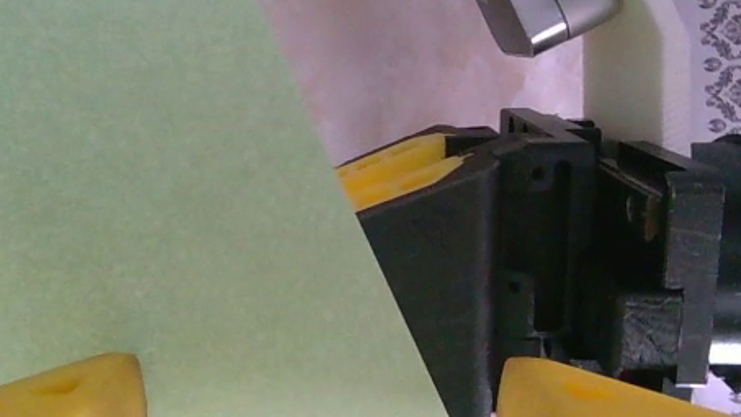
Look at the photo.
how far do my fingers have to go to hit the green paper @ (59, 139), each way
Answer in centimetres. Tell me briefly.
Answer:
Estimate: 3.6 cm left, 3.5 cm up and 1.0 cm forward.
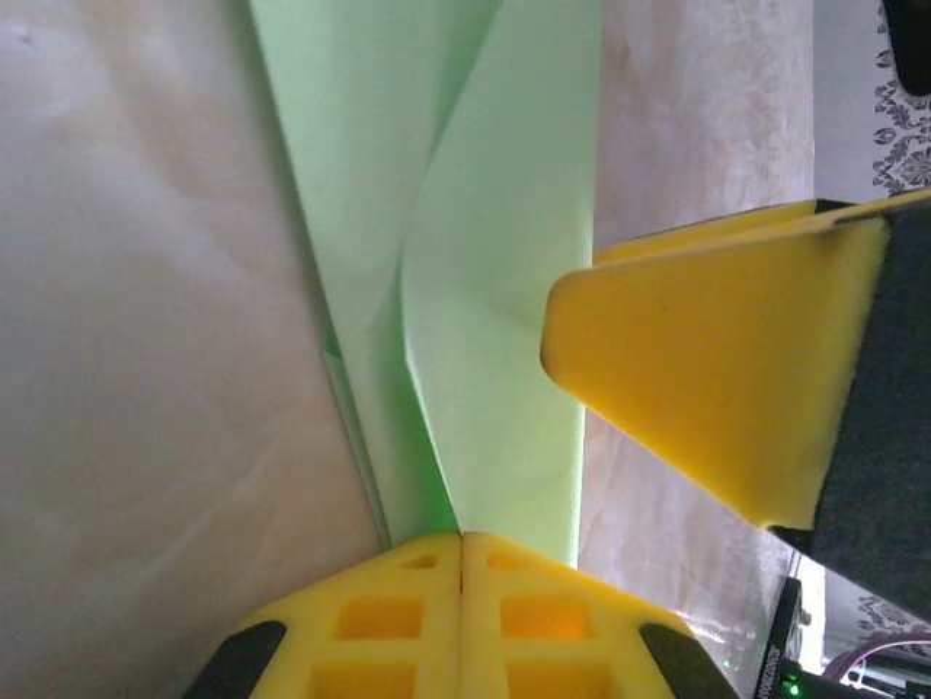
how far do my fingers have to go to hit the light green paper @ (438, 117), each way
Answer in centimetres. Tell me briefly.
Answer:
Estimate: 0.4 cm left, 6.6 cm up and 3.1 cm forward.
